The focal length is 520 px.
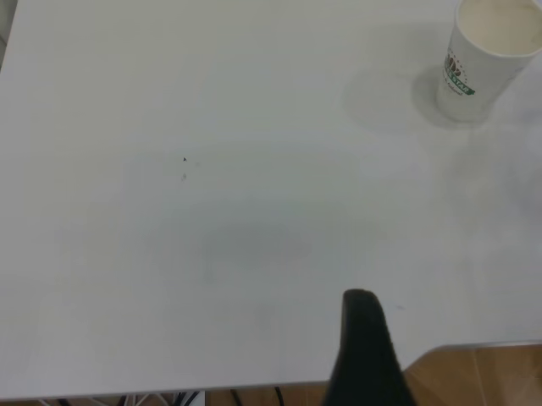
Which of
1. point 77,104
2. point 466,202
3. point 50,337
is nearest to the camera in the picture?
point 50,337

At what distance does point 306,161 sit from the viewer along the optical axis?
558 millimetres

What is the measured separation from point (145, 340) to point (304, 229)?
0.605 ft

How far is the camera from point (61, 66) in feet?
2.026

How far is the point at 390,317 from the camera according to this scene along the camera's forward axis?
48.4 centimetres

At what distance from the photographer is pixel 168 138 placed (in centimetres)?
57.2

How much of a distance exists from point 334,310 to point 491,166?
0.233 m

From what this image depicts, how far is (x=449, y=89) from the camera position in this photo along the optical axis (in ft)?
1.776

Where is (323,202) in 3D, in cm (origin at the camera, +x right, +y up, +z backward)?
(4.8, 0.7, -53.6)

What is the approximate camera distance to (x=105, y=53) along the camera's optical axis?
626 mm

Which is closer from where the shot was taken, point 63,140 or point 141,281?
point 141,281

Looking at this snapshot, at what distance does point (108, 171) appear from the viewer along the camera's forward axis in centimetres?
55.5

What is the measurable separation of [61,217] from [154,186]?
0.319 feet

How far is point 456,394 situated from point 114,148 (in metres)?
1.146

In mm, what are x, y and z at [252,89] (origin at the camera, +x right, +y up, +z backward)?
(-28, 139, -601)

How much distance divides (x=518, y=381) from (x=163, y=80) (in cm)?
122.6

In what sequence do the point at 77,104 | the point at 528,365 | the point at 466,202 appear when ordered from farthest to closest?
the point at 528,365, the point at 77,104, the point at 466,202

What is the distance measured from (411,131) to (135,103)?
1.019ft

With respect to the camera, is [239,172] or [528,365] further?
[528,365]

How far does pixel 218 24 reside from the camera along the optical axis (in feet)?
2.117

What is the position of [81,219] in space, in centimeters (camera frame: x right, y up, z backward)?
(-19.8, -1.0, -53.0)

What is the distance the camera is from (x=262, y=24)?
0.645 metres
